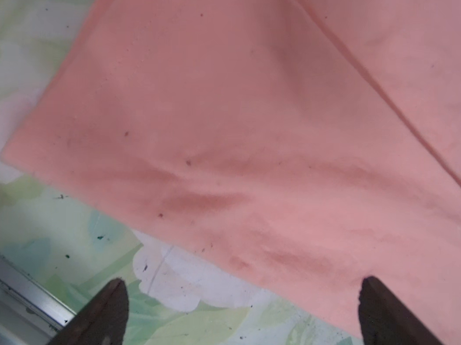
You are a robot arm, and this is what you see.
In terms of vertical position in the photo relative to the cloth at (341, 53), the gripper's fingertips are further down.
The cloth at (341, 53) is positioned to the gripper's right.
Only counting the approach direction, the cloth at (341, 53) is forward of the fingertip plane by 89 millimeters.
